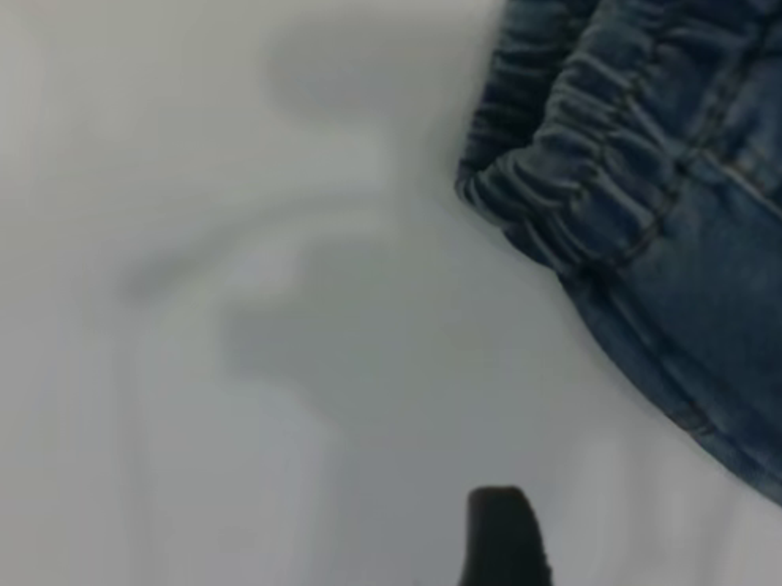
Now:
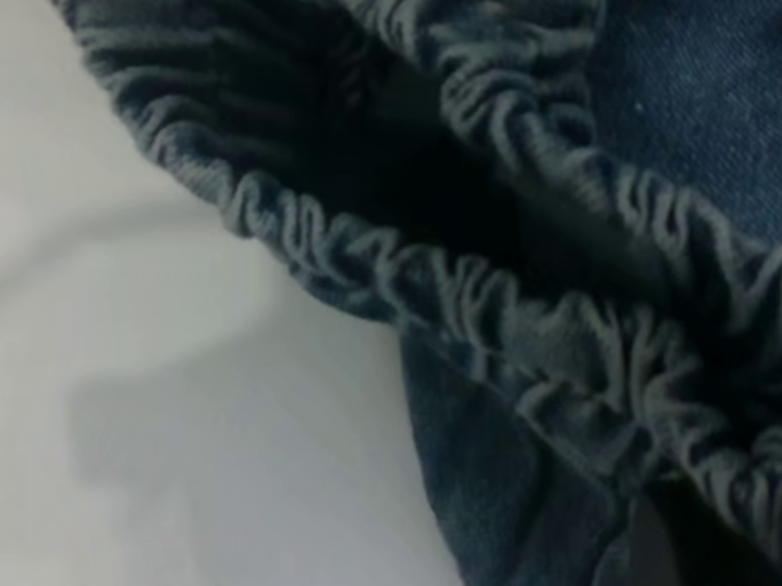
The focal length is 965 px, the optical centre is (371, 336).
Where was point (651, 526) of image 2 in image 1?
on the gripper
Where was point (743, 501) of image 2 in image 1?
on the gripper
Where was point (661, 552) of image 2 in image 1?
on the gripper
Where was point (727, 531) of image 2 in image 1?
on the gripper
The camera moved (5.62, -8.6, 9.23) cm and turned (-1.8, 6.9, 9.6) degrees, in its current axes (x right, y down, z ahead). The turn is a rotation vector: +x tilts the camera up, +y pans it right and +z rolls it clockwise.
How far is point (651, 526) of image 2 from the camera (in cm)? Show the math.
Match in image 1: it moves with the camera, so can't triangulate
Depth by eye: about 11.9 cm
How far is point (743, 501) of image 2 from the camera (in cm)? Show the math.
Match in image 1: it moves with the camera, so can't triangulate
Depth by eye: about 10.5 cm
